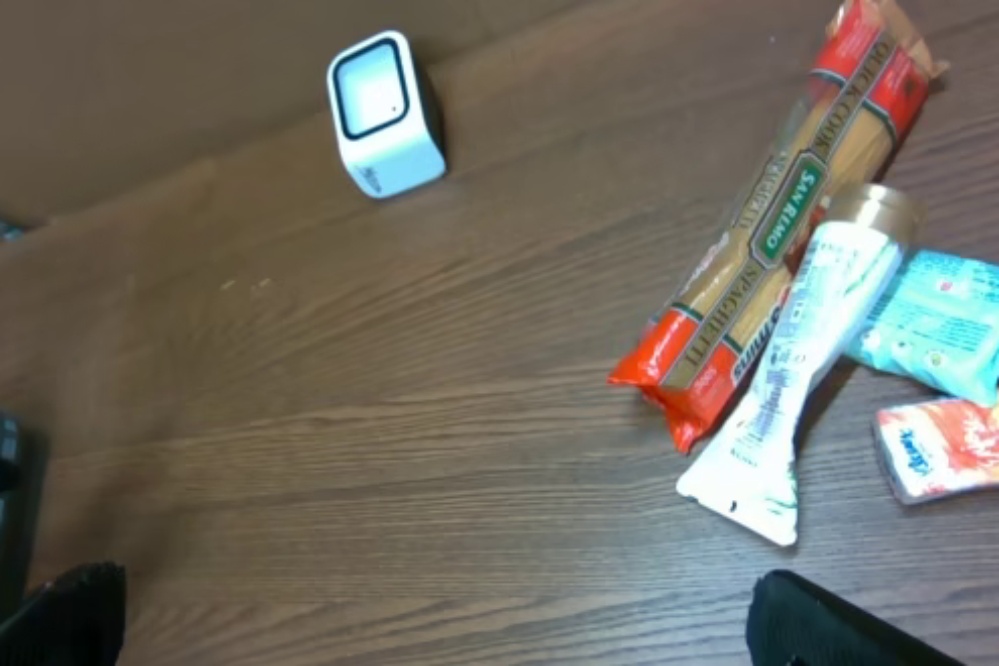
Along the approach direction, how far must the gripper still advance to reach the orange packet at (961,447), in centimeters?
22 centimeters.
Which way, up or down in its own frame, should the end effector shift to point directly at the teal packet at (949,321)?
Down.
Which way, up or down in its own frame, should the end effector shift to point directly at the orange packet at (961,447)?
Down.
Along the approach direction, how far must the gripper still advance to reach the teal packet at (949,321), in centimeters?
27 centimeters.
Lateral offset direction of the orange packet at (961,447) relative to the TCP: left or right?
Right.
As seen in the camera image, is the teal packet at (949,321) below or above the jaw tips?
Above.
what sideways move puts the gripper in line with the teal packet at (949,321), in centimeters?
Right by 29 centimeters.
